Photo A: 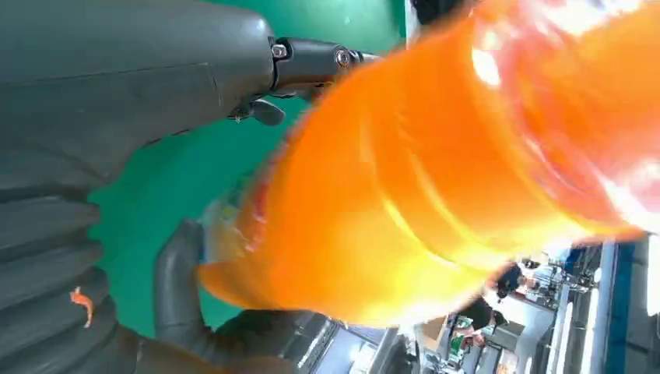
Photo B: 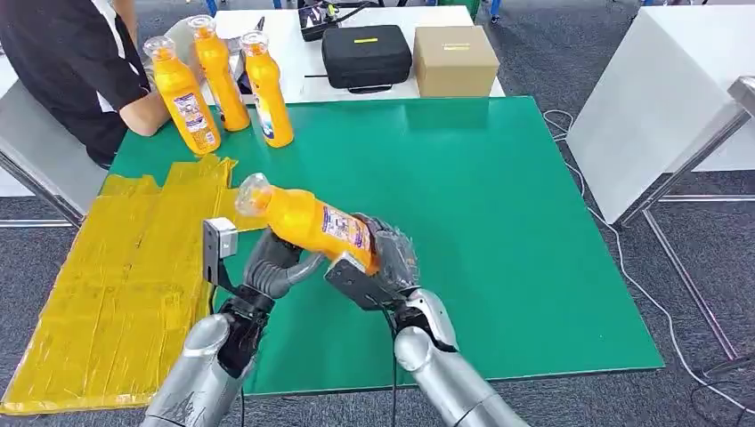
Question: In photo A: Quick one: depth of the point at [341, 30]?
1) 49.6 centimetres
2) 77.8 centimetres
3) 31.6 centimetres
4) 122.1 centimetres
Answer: 1

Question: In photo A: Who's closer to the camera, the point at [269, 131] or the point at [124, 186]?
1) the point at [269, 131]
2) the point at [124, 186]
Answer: 2

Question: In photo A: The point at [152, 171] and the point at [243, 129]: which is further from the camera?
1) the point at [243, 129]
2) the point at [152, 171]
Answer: 1

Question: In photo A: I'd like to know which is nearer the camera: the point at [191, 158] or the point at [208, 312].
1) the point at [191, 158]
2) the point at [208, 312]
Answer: 1

